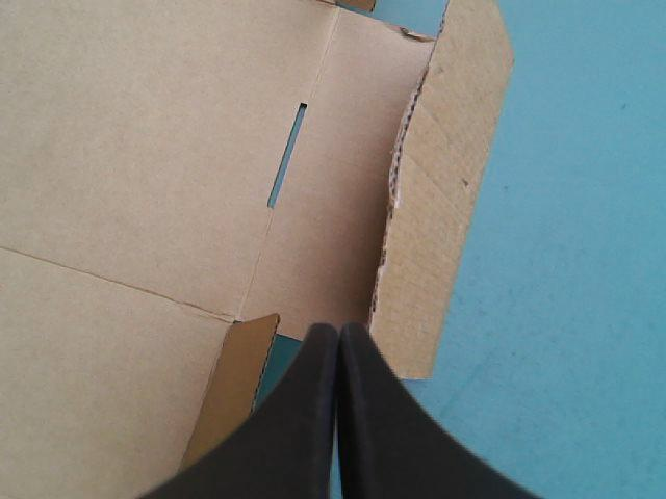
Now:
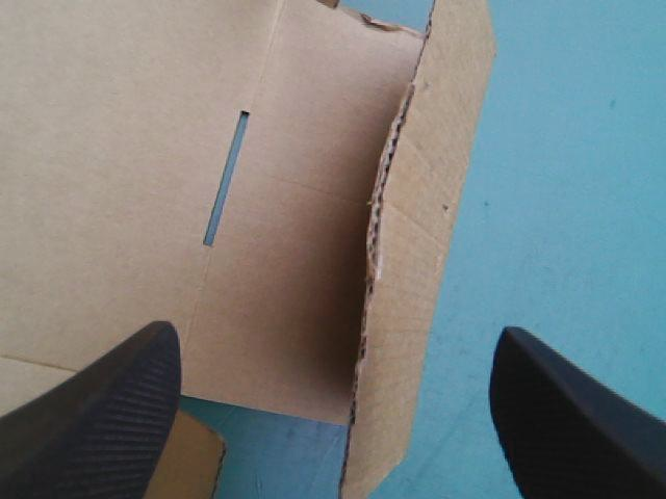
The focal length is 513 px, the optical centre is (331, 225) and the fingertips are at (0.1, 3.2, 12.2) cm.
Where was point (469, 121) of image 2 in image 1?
[487, 112]
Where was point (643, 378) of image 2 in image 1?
[652, 352]
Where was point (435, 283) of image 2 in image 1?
[456, 245]
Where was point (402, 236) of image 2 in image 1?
[420, 187]
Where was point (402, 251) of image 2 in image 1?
[420, 199]
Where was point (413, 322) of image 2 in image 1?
[431, 266]
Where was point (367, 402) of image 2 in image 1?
[387, 302]
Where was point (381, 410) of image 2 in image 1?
[399, 318]
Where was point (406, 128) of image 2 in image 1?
[422, 99]
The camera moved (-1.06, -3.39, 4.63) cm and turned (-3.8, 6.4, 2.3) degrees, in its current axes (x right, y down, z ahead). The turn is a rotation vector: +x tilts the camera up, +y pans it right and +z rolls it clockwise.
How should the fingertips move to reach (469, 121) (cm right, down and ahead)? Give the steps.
In image 1: (487, 112)
Lens distortion: small
Without the rotation = (487, 112) rotated by (3.8, -6.4, -2.3) degrees = (423, 74)
Disparity in y = 74 − 121 = -47 px
Pixels from centre = 74 − 225 = -151 px
Depth = (focal length × move down − pixels from centre × move ahead) ÷ disparity = (513 × (-3.39) − (-151) × 4.63) ÷ (-47) = (-1739.07 − (-699.13)) ÷ (-47) = -1039.94 ÷ (-47) = 22.1 cm
Right of the camera = (x − centre x) × depth ÷ focal length = (469 − 331) × 22.1 ÷ 513 = 5.9 cm
Down from the camera = (y − centre y) × depth ÷ focal length = (121 − 225) × 22.1 ÷ 513 = -4.5 cm
Offset = (right, down, depth) − fingertips = (5.9, -4.5, 22.1) − (0.1, 3.2, 12.2) = (5.8, -7.7, 9.9) cm
Would closing now pinch that exact spot? no
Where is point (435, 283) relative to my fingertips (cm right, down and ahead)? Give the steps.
In image 1: (456, 245)
Lens distortion: small
Without the rotation = (456, 245) rotated by (3.8, -6.4, -2.3) degrees = (397, 207)
Disparity in y = 207 − 283 = -76 px
Pixels from centre = 207 − 225 = -18 px
Depth = (focal length × move down − pixels from centre × move ahead) ÷ disparity = (513 × (-3.39) − (-18) × 4.63) ÷ (-76) = (-1739.07 − (-83.34)) ÷ (-76) = -1655.73 ÷ (-76) = 21.8 cm
Right of the camera = (x − centre x) × depth ÷ focal length = (435 − 331) × 21.8 ÷ 513 = 4.4 cm
Down from the camera = (y − centre y) × depth ÷ focal length = (283 − 225) × 21.8 ÷ 513 = 2.5 cm
Offset = (right, down, depth) − fingertips = (4.4, 2.5, 21.8) − (0.1, 3.2, 12.2) = (4.3, -0.7, 9.6) cm
Would closing now pinch that exact spot? no
